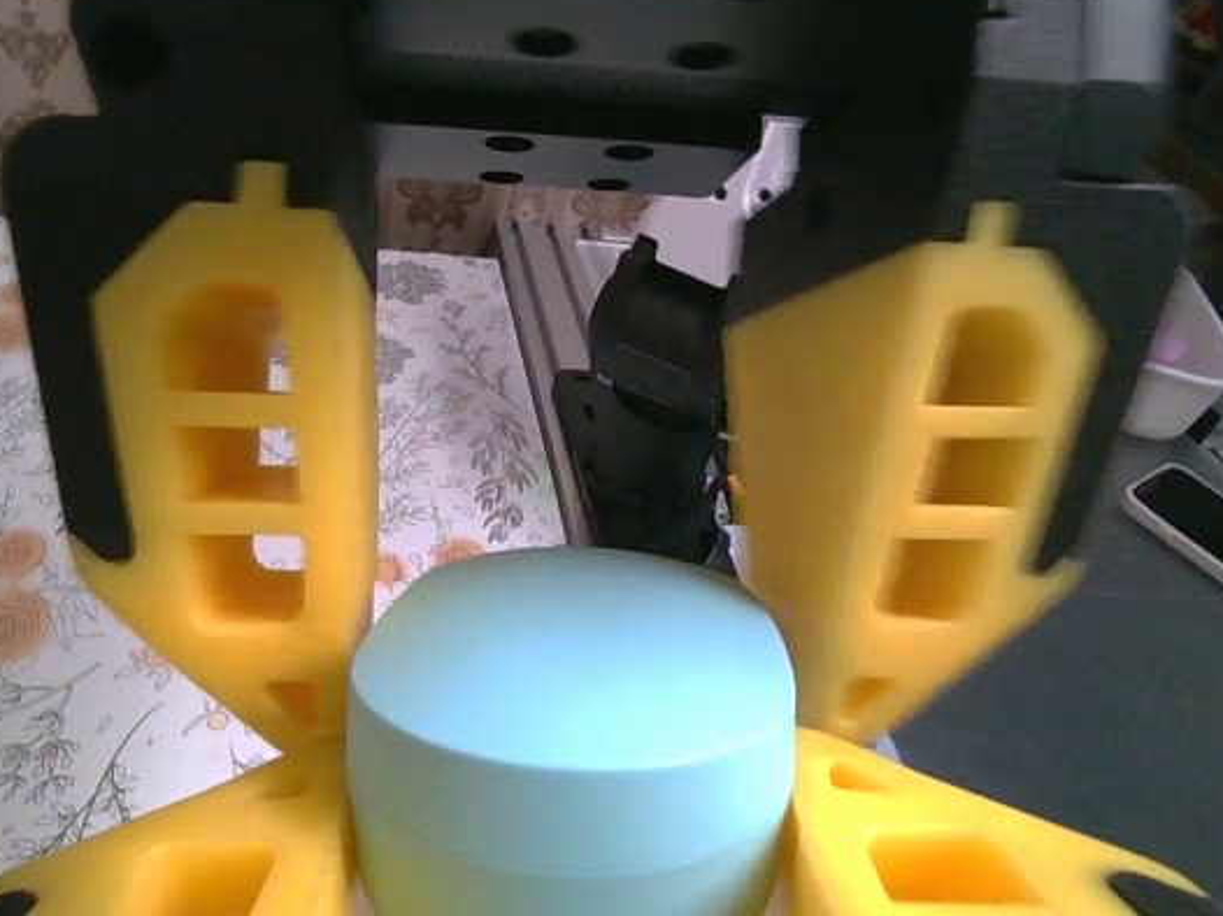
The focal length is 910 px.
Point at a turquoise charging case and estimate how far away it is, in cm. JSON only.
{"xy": [570, 747], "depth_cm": 6.6}
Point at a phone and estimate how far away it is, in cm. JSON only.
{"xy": [1175, 503], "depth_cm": 60.8}
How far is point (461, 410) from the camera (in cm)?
54.1
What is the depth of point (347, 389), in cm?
8.2
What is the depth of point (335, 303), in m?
0.08
